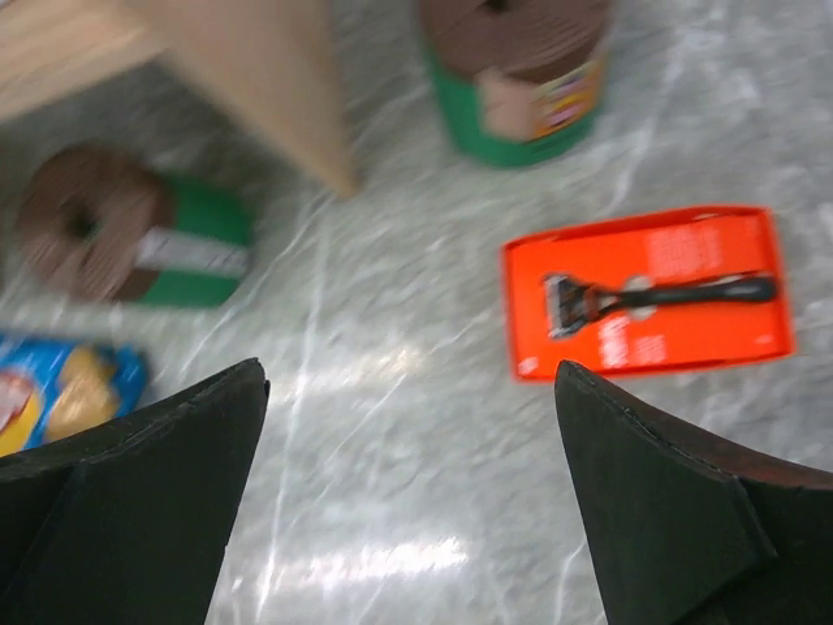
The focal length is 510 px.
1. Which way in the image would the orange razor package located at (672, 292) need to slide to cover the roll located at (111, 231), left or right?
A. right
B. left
B. left
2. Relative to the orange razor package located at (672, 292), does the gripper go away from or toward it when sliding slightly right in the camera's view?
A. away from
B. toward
B. toward
